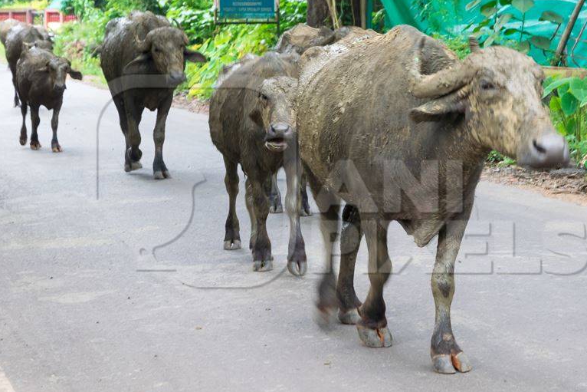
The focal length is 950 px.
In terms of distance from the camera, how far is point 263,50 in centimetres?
1796

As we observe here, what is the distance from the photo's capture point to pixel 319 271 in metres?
6.94

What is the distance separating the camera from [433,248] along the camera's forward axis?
7519 mm

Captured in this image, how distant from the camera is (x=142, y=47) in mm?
10840

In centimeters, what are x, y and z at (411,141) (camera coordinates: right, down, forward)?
(60, -28, 478)

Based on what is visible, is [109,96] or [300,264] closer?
[300,264]

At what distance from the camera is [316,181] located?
6104mm

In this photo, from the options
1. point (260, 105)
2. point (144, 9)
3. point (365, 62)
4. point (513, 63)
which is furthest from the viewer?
point (144, 9)

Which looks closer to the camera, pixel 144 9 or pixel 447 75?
pixel 447 75

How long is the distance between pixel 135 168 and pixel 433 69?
23.2ft

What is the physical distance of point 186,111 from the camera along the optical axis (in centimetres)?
1766

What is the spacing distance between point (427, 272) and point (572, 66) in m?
6.48

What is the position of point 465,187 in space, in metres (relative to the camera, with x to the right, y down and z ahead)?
(0.86, -0.04, 4.71)

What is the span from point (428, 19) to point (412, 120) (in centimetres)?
912

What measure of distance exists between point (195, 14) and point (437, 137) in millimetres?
17643

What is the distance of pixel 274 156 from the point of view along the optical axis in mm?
6888

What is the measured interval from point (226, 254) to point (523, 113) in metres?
3.85

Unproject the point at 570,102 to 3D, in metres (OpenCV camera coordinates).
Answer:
(3.01, -1.01, 10.17)

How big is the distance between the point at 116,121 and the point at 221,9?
2.71m

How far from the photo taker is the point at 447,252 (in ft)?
16.1

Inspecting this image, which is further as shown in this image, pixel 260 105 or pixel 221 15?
pixel 221 15

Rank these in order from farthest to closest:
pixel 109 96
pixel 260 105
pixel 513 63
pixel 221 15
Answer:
pixel 109 96 → pixel 221 15 → pixel 260 105 → pixel 513 63

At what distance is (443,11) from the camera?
13.1m
